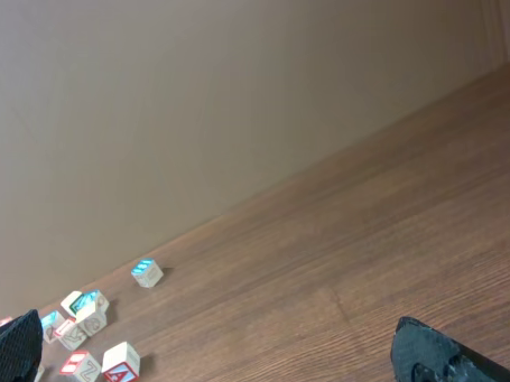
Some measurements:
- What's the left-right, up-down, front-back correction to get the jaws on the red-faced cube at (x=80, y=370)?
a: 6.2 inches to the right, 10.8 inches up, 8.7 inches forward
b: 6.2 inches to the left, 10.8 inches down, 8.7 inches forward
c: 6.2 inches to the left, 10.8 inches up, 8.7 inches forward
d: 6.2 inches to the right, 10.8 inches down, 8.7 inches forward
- b
